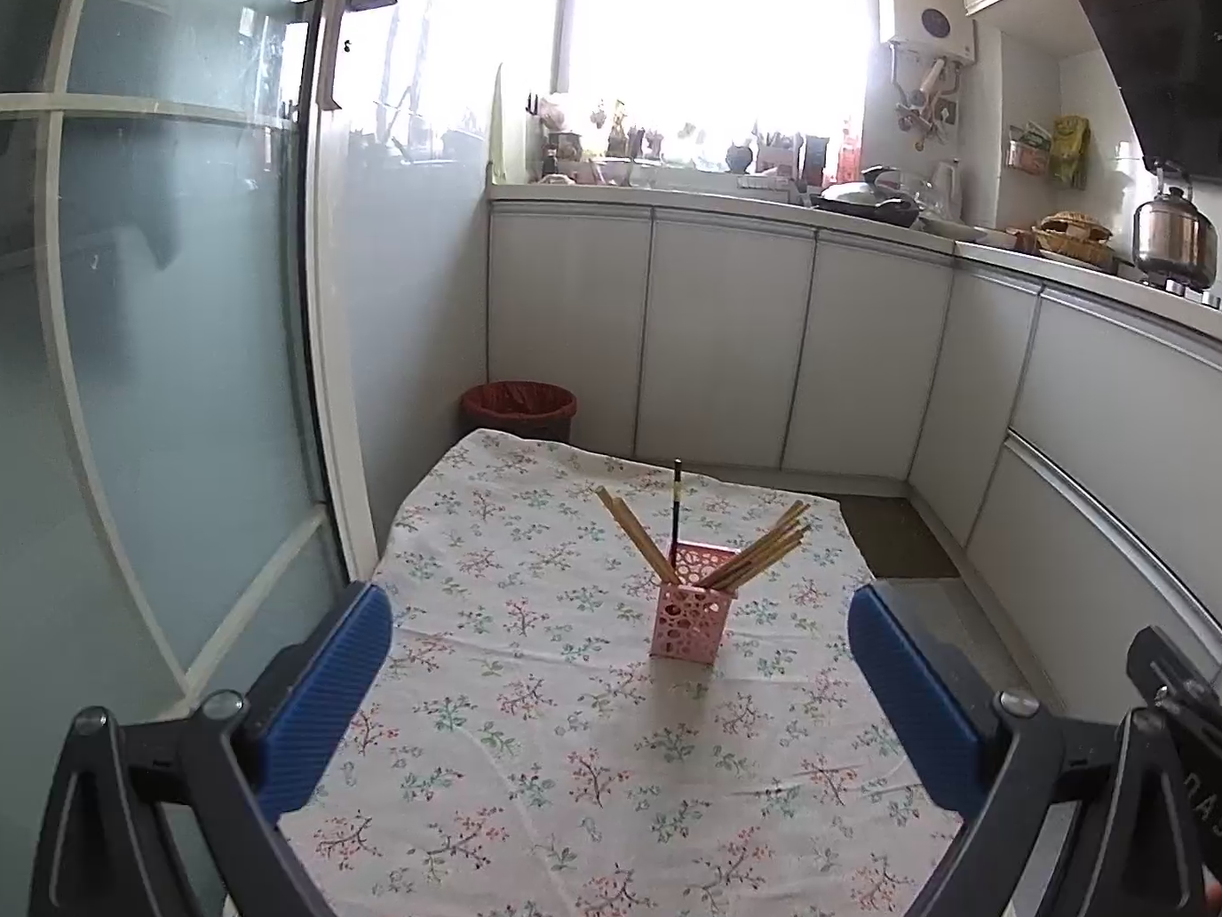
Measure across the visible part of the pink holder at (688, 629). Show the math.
Actual size ≈ 6.8 cm
Edge pixels: (658, 596), (729, 608)
Size in the image = √((729 − 658)² + (608 − 596)²) = 72 px
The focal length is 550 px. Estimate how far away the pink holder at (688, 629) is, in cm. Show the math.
Distance from the camera = focal length × actual size ÷ size in the image = 550 × 6.8 ÷ 72 = 51.9 cm
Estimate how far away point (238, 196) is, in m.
0.302
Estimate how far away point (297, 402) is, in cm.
44.0
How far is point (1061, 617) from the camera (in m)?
0.716
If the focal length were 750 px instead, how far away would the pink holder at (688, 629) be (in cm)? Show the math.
Distance from the camera = focal length × actual size ÷ size in the image = 750 × 6.8 ÷ 72 = 70.8 cm
